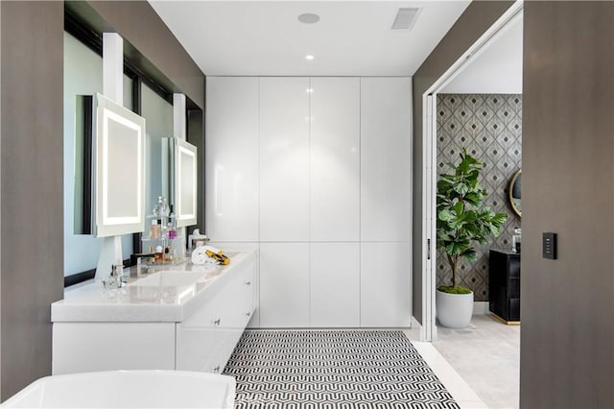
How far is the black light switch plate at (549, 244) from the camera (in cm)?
178.9
